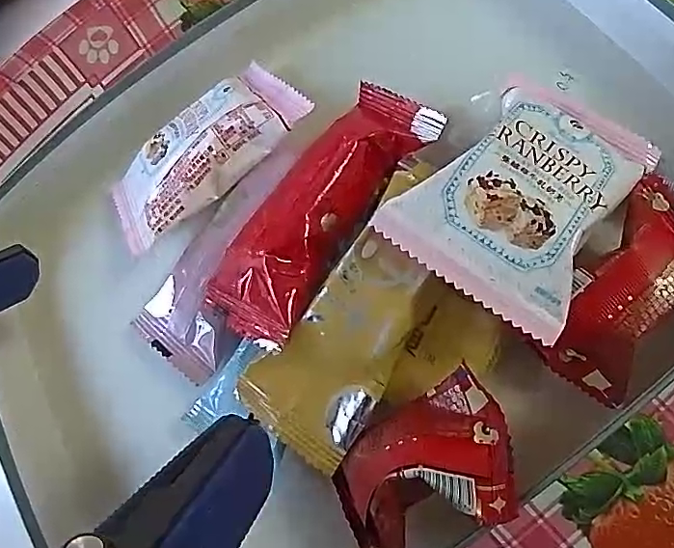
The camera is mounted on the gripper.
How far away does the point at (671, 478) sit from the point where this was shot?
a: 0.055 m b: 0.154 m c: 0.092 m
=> b
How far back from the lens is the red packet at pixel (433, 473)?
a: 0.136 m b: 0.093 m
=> a
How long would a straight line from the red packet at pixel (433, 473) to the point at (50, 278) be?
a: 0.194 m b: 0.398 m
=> a
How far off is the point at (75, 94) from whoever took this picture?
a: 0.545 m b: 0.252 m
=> b
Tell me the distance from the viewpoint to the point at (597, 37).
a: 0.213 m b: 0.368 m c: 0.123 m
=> a
